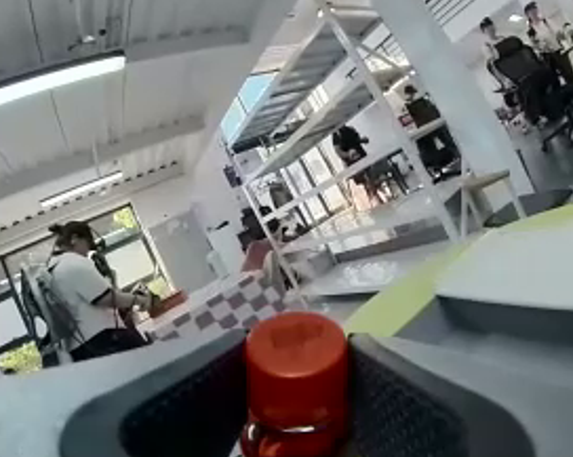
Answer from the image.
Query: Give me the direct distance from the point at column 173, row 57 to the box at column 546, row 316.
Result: Roughly 3.15 metres in a straight line.
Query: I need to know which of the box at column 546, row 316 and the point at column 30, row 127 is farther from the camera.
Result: That would be the point at column 30, row 127.
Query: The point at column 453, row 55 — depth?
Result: That's 1.59 metres.
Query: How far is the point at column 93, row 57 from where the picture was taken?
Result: About 1.88 metres.
